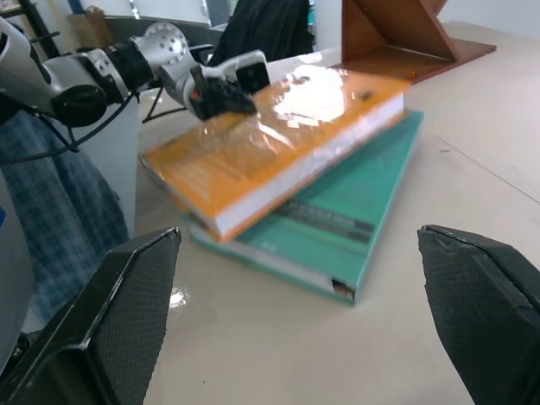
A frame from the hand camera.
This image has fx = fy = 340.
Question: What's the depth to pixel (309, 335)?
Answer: About 24.1 centimetres.

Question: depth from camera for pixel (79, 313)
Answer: About 6.0 centimetres.

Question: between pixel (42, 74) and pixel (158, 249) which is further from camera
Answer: Pixel (42, 74).

